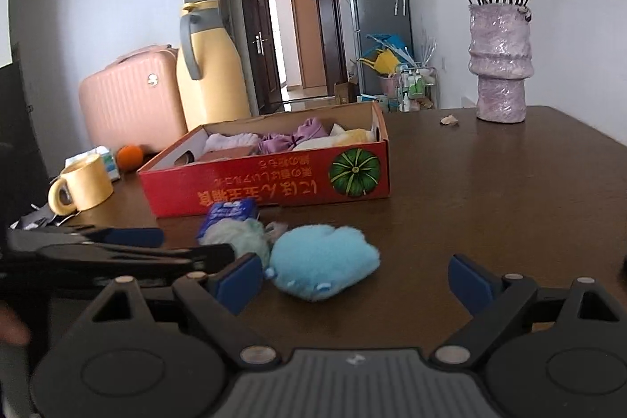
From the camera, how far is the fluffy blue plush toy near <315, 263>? 9.8 inches.
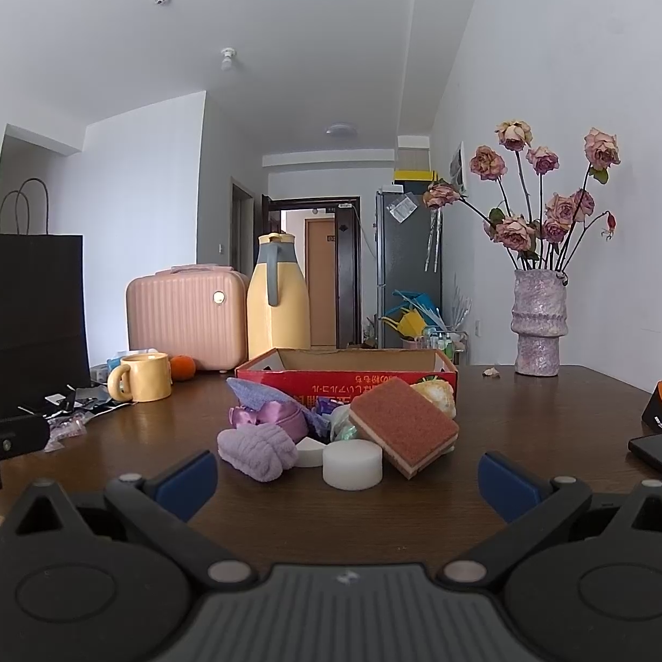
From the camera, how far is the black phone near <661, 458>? 13.4 inches.
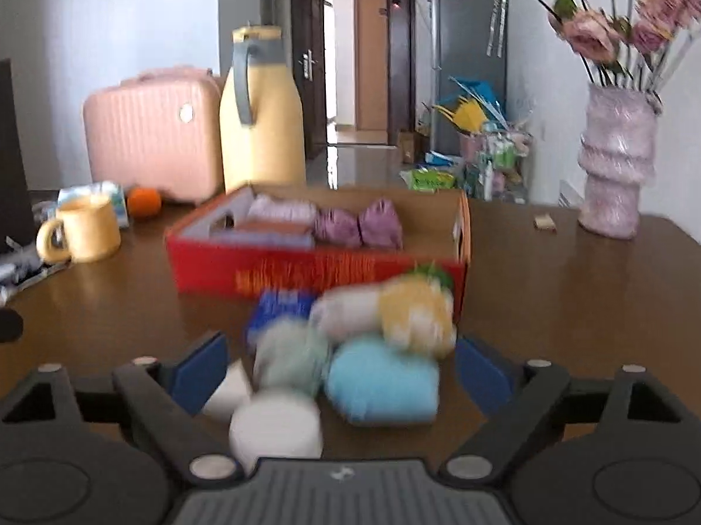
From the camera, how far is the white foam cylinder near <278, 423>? 10.3 inches.
